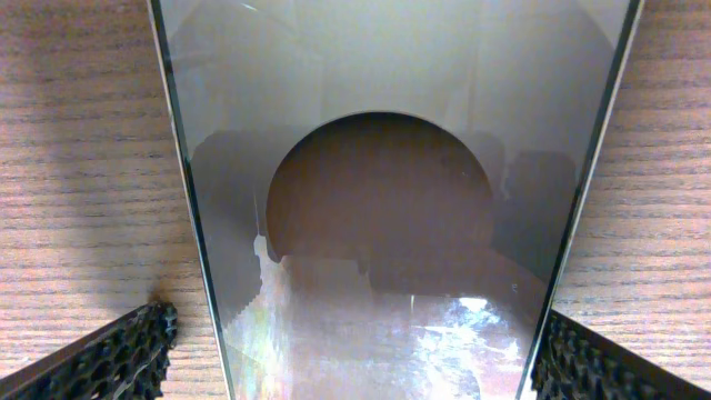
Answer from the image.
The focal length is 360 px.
Estimate, in the real 3D scene, the distance from the spot at (164, 287) to the spot at (692, 130). (in inches) Digits only. 4.9
What depth would a depth sensor at the camera report for the spot at (347, 69)? (in inches) Digits only. 2.5
What depth does the camera see the glossy phone at (378, 167) at? (in inches) Digits only. 2.9
Does the gap between the lens and the spot at (414, 78) exceed 2 inches? Return a boolean. True
